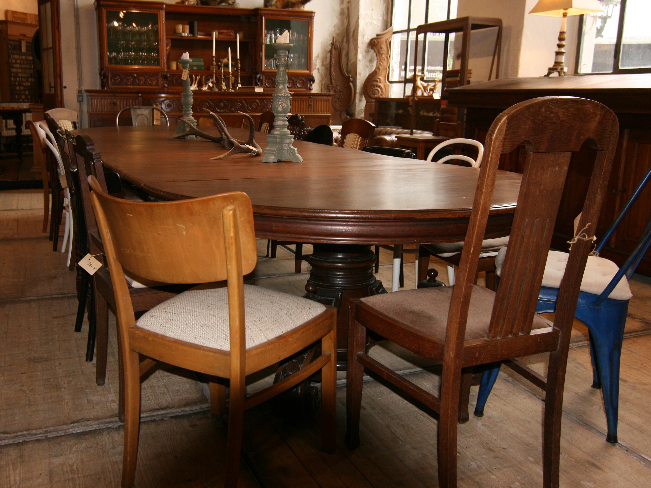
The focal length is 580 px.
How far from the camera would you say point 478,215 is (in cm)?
119

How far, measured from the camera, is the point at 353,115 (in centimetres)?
826

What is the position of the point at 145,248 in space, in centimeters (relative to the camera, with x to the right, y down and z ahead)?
(-37, 1, 117)

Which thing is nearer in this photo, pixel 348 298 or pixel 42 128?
pixel 348 298

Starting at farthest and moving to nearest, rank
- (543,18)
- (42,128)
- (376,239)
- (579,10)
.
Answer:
(543,18)
(579,10)
(42,128)
(376,239)

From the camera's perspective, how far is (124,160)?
7.80ft

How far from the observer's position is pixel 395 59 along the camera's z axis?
8.05 metres

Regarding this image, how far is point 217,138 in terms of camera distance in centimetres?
315

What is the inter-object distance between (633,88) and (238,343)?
2.91 m

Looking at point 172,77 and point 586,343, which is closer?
point 586,343

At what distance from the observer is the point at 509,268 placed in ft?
4.23

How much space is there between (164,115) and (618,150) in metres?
3.99

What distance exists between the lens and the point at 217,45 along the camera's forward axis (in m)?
7.52

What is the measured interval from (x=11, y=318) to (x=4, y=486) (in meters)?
1.30

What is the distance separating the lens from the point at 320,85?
8.13 m

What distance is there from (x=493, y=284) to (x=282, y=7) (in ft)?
20.2

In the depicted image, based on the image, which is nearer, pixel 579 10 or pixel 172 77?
pixel 579 10

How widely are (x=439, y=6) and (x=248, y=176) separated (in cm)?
624

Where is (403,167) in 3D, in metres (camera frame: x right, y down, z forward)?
(0.30, -0.30, 2.29)

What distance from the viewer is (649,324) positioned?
2779mm

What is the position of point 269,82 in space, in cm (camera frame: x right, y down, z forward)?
(-73, -211, 744)

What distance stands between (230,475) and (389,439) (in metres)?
0.62

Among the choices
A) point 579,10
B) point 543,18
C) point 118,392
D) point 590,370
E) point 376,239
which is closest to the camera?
point 376,239
